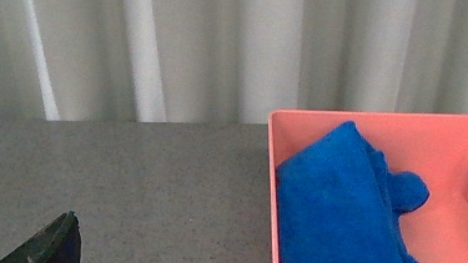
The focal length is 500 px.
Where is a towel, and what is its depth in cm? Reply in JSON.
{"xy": [347, 243], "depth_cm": 42.0}
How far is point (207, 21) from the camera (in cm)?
68.6
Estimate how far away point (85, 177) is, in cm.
61.8
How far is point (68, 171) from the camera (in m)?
0.63
